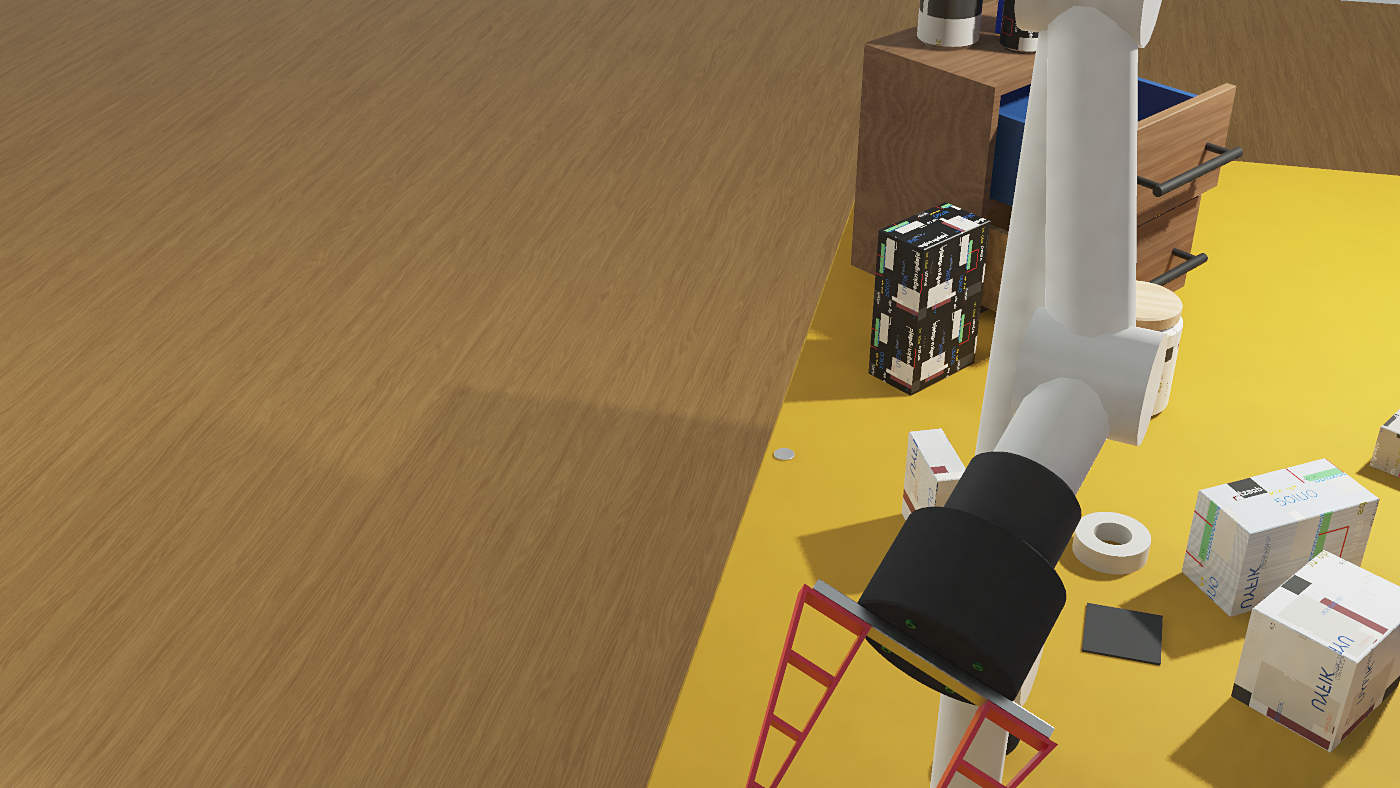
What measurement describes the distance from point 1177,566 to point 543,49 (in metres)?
3.98

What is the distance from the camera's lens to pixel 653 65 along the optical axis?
15.925ft

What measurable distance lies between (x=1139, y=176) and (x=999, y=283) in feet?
0.65

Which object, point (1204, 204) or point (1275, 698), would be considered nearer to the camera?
point (1275, 698)

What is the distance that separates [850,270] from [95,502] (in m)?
1.71

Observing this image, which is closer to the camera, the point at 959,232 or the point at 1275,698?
the point at 1275,698

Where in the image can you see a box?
(1322, 650)

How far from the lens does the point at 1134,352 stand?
0.73 meters

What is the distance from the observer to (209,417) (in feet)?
10.16

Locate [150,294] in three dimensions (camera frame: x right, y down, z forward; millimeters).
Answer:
(-1257, -228, 3542)

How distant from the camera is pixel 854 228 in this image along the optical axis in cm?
175.4

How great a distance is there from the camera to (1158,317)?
1.44 metres

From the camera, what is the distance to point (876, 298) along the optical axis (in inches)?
59.97

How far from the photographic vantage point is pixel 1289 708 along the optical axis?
1132mm

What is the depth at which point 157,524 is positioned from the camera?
2.79 metres

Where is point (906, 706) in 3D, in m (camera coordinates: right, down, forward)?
(0.155, 0.234, 1.159)

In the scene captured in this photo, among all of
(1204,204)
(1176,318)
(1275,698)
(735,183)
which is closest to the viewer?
(1275,698)

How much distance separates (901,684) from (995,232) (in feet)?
2.01
